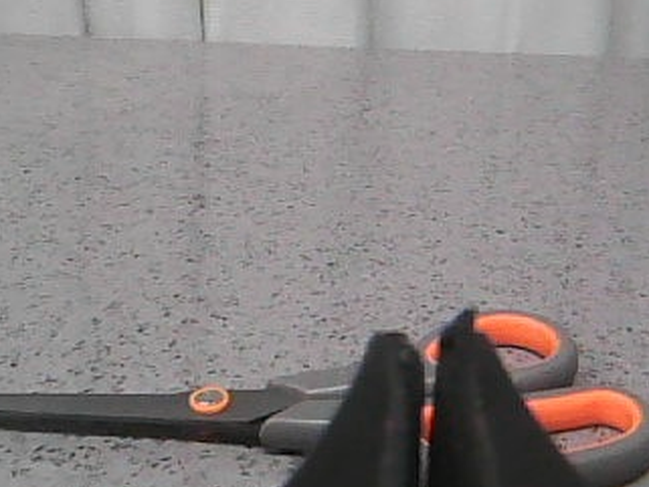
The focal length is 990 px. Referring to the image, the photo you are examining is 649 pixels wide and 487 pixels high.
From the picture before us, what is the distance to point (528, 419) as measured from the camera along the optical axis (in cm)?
9.4

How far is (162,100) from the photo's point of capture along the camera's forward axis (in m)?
0.530

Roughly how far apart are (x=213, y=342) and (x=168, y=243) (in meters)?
0.071

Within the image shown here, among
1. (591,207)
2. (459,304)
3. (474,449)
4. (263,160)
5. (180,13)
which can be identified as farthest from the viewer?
(180,13)

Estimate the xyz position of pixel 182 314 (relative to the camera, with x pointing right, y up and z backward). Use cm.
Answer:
(-4.6, -2.2, -33.9)

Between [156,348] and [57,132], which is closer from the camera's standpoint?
[156,348]

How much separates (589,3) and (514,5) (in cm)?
4.9

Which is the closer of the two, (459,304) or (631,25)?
(459,304)

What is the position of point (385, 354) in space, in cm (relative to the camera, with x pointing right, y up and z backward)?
(0.6, -1.2, -10.6)

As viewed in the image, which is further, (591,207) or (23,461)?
(591,207)

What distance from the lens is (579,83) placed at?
0.572 m

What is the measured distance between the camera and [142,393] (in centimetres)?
30.1

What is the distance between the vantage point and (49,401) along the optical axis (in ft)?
0.939

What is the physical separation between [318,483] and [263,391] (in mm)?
205

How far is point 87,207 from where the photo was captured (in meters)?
0.411

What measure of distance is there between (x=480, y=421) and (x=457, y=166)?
370 millimetres

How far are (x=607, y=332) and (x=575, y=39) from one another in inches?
13.45

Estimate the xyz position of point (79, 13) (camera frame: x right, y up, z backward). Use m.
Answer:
(-0.151, 0.144, -0.629)

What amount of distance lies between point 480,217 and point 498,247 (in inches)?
1.13

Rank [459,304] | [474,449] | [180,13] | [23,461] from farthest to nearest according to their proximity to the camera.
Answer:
[180,13]
[459,304]
[23,461]
[474,449]

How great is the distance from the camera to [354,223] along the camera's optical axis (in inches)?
15.74

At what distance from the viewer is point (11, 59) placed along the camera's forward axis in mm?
590

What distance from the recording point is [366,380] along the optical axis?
0.328 ft
